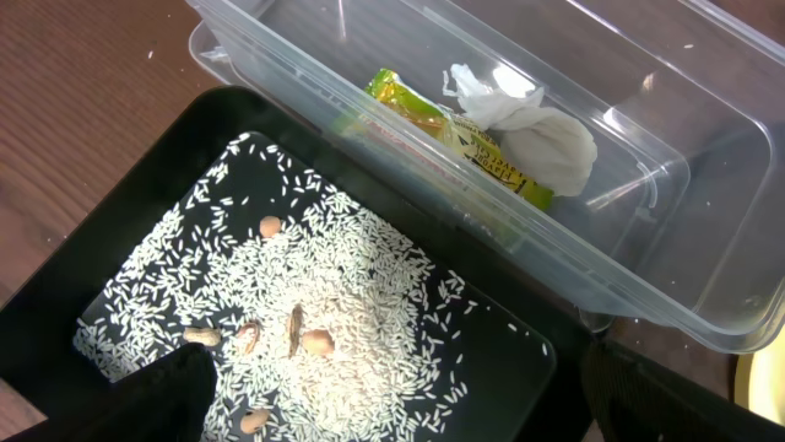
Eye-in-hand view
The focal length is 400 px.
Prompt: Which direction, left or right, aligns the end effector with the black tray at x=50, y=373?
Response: left

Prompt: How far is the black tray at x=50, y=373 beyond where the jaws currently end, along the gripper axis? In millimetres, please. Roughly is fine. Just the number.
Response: 82

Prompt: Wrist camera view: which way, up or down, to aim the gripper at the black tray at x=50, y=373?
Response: down

